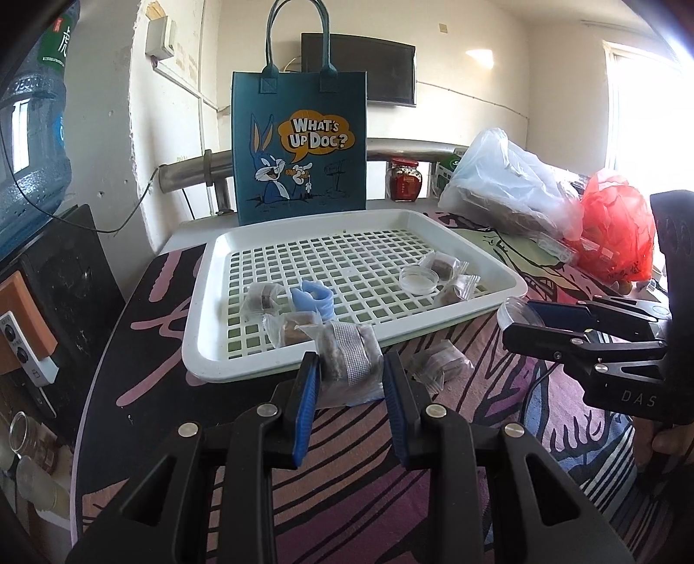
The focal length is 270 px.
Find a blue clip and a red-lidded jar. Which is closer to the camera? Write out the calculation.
Blue clip: at (312, 296), depth ≈ 21.6 cm
Red-lidded jar: at (403, 179), depth ≈ 55.3 cm
Compare the depths: 21.6 < 55.3
Closer to the camera: blue clip
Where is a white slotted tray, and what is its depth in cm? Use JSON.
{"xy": [358, 253], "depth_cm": 32.3}
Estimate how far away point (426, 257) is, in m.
0.280
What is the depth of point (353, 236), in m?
0.367
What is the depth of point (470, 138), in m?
1.667
